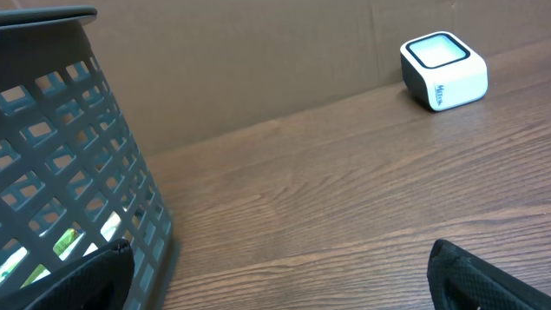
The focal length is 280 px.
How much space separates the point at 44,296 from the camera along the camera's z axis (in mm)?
61

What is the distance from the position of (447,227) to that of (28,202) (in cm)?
33.7

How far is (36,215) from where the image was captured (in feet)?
0.572

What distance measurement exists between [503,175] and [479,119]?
0.127m

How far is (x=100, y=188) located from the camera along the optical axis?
9.09 inches

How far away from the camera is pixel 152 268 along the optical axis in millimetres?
278

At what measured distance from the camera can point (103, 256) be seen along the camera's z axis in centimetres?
8.0

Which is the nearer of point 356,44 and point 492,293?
point 492,293

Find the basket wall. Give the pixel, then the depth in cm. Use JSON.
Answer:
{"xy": [68, 173], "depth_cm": 20.2}

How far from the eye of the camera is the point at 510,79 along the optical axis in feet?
1.502

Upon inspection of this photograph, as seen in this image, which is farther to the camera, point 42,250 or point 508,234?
point 508,234

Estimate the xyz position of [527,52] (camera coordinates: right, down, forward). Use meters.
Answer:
(0.467, -0.190, 0.517)

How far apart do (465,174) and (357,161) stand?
13.2 cm

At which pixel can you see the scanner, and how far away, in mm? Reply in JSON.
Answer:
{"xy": [444, 71], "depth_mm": 421}

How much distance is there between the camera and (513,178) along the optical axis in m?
0.295

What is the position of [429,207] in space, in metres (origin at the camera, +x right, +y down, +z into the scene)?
(0.165, 0.057, 0.298)

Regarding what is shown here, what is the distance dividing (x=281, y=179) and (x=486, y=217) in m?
0.252

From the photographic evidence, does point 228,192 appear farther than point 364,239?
Yes

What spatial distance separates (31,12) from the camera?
0.186 m
